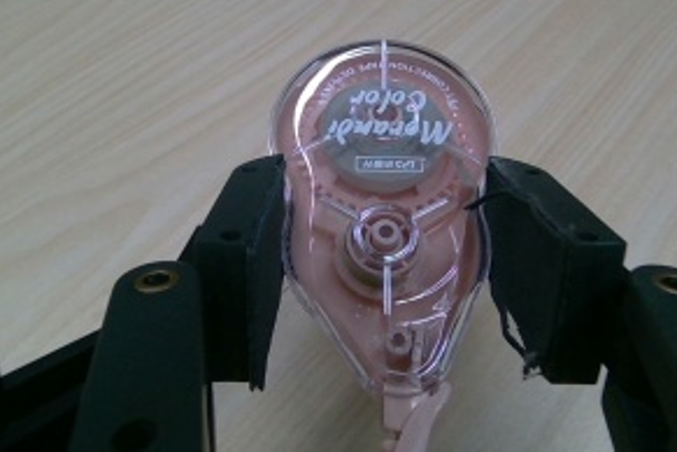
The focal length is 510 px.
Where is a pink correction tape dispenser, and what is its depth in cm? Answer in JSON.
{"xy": [380, 117], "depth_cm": 9.6}
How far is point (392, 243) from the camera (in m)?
0.084
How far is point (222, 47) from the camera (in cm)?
22.3
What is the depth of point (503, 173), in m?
0.090
